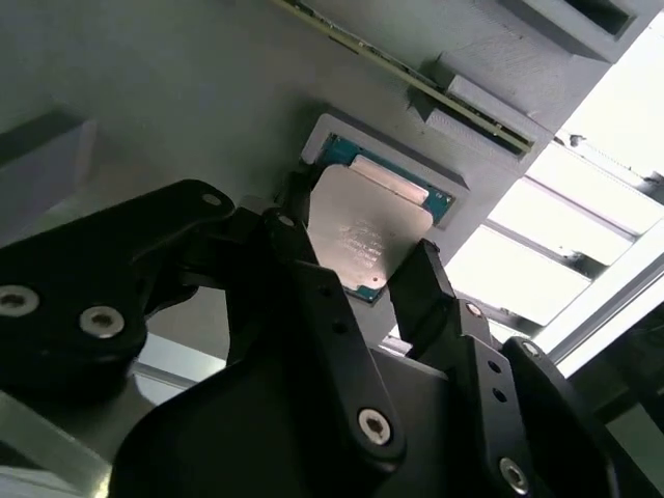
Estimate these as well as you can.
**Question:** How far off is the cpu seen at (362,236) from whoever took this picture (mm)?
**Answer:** 144 millimeters from the camera.

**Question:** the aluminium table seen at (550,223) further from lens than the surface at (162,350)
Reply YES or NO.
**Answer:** NO

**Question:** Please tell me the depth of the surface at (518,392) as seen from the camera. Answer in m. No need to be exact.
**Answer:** 0.10 meters or so.

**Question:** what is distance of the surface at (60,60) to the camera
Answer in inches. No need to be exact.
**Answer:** 5 inches, roughly.

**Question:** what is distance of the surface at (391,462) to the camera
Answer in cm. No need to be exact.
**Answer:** It's 6 centimeters away.

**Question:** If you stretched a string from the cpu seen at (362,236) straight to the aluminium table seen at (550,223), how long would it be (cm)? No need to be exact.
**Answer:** Looks like 8 centimeters.

